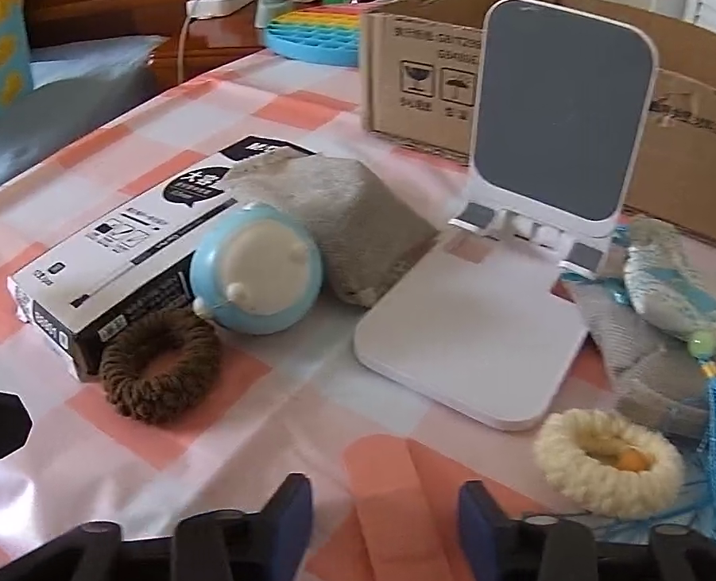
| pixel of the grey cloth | (344, 225) |
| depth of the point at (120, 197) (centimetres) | 31 |
